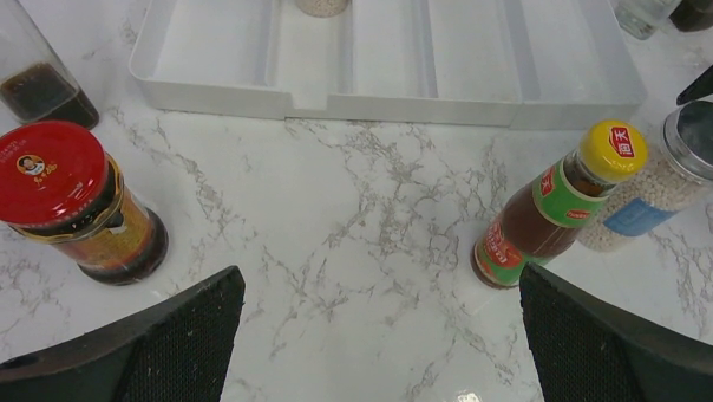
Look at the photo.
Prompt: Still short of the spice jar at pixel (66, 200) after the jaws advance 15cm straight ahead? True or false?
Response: False.

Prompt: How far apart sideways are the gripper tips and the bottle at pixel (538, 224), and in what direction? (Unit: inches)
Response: right by 4.0

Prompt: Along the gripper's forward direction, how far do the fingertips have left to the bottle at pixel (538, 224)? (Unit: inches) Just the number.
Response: 4.1

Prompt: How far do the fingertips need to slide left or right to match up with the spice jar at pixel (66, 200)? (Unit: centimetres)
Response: left by 17.1

